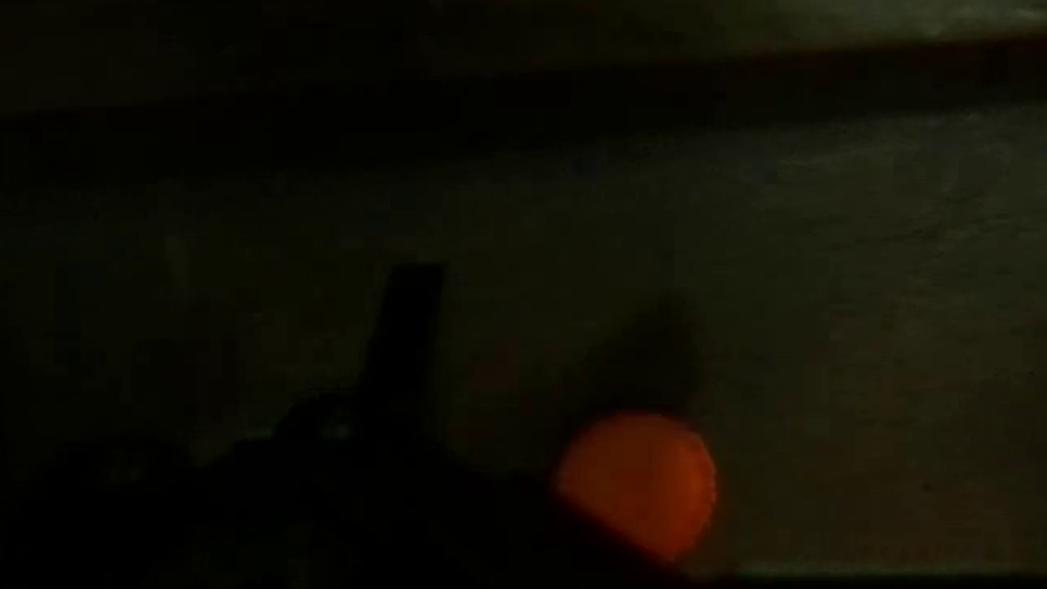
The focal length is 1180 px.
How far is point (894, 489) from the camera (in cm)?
25.2
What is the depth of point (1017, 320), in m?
0.25
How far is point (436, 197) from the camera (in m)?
0.23
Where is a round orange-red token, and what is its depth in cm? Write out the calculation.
Location: (634, 478)
Opposite edges: (580, 434), (712, 518)
Apparent span = √((712 - 580)² + (518 - 434)²) = 156 px
Physical span ≈ 3.0 cm
Depth = focal length · physical span / apparent span = 1180 · 3.0 / 156 = 22.7 cm
